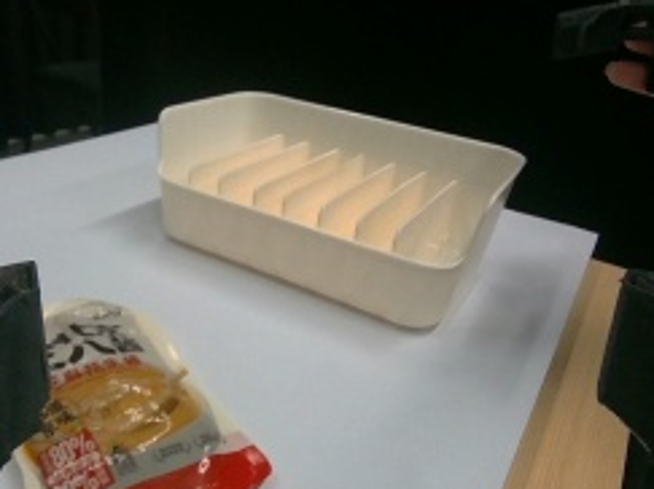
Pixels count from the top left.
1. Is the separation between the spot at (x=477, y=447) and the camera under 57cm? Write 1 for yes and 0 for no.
1
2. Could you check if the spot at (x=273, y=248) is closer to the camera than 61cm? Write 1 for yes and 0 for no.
1
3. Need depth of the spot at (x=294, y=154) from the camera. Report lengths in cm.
46.7cm
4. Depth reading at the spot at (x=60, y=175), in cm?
51.8cm
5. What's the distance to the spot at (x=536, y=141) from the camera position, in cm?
80.2cm
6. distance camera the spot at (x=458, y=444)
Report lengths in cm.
28.2cm
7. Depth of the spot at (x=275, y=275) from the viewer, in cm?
39.0cm
